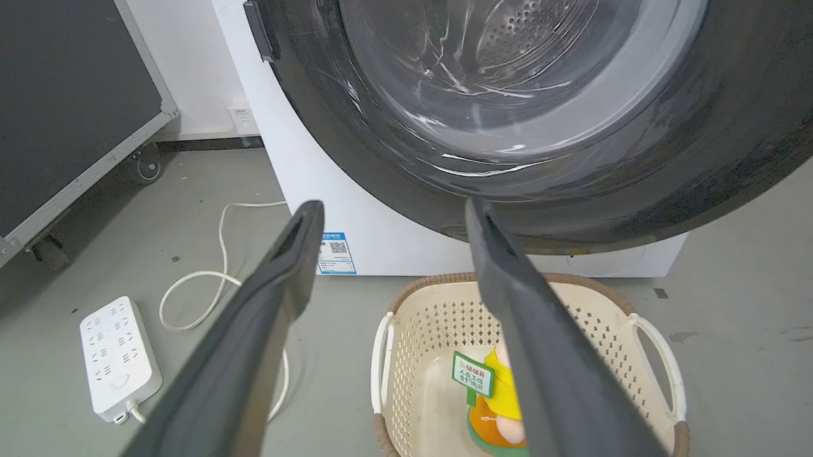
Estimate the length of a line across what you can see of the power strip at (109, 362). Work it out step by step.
True span ≈ 12.2 cm
Edges: (85, 367), (154, 355)
Apparent span = √((154 − 85)² + (367 − 355)²) = 70 px
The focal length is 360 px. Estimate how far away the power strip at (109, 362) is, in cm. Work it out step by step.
Depth = focal length × true span / apparent span = 360 × 12.2 / 70 = 62.7 cm
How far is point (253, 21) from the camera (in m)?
0.360
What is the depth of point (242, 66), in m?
0.427
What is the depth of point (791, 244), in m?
0.625
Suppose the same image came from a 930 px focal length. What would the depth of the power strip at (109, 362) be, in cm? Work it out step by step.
Depth = focal length × true span / apparent span = 930 × 12.2 / 70 = 162.1 cm
